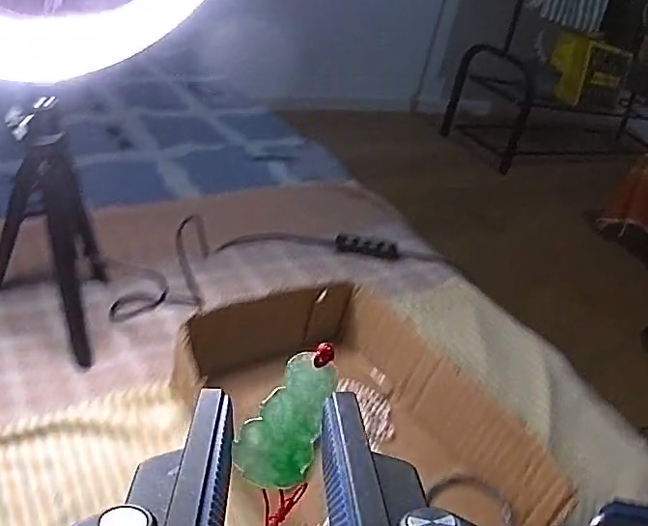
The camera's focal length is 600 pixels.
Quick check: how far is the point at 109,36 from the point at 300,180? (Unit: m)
0.477
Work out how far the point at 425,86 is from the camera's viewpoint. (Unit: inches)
92.1
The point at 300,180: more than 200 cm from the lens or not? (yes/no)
No
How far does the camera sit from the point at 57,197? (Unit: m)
0.402
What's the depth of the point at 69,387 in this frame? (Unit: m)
0.409
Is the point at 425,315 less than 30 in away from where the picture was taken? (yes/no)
Yes
